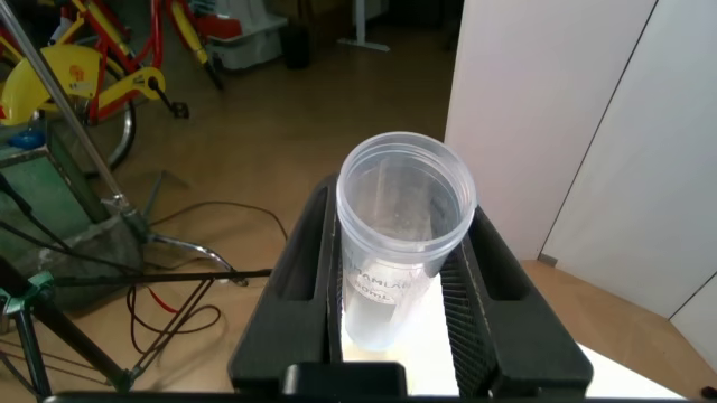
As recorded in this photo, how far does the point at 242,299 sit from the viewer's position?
4.132 feet

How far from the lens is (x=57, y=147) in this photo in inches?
48.92

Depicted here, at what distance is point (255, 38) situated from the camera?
282.0 centimetres

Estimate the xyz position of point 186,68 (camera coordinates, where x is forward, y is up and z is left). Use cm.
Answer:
(292.7, 106.8, 134.4)

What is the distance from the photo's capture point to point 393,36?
316.0 cm

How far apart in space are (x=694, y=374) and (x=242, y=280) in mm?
1392

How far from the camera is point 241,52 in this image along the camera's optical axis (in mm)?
2798

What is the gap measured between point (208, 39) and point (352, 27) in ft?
4.164

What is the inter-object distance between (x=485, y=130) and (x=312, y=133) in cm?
128.2

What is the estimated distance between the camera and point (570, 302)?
1.175m

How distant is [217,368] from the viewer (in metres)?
1.093

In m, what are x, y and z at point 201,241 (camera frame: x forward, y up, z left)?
(1.525, -0.173, 0.636)

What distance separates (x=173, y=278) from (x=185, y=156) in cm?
122.5

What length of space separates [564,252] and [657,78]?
1.998 ft

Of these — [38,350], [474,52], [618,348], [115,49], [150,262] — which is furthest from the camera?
[115,49]

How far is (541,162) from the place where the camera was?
104.4cm

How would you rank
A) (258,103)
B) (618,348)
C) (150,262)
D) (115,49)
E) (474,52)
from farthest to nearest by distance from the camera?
(258,103) > (115,49) > (150,262) > (618,348) > (474,52)

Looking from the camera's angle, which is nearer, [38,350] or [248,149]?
[38,350]

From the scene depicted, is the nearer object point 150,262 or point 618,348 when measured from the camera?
point 618,348

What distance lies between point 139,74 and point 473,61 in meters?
1.890

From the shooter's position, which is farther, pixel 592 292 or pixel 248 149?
pixel 248 149

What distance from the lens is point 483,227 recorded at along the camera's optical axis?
9.7cm

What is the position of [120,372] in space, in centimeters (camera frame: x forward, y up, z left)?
(95.7, -45.9, 61.7)
